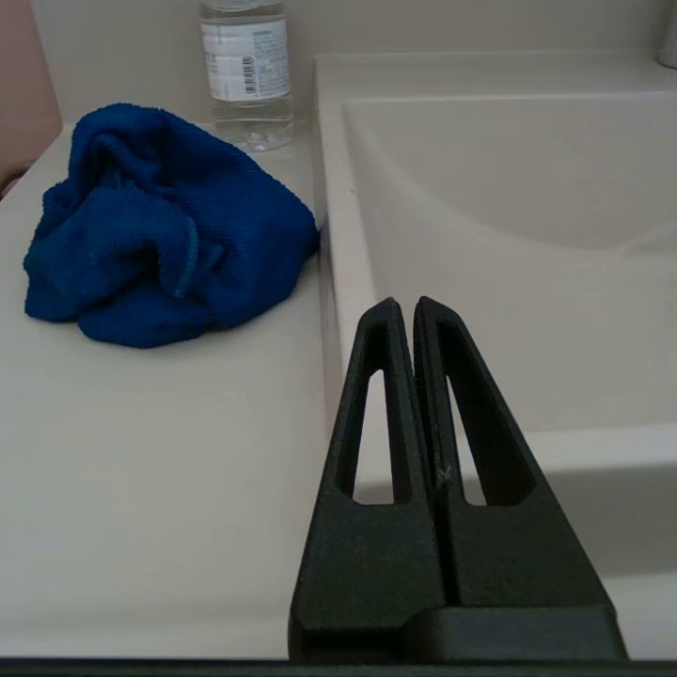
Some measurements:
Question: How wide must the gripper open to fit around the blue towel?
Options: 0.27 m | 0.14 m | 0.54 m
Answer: 0.14 m

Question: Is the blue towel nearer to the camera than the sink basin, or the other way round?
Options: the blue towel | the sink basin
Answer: the blue towel

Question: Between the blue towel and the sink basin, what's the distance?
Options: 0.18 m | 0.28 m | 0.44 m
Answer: 0.28 m

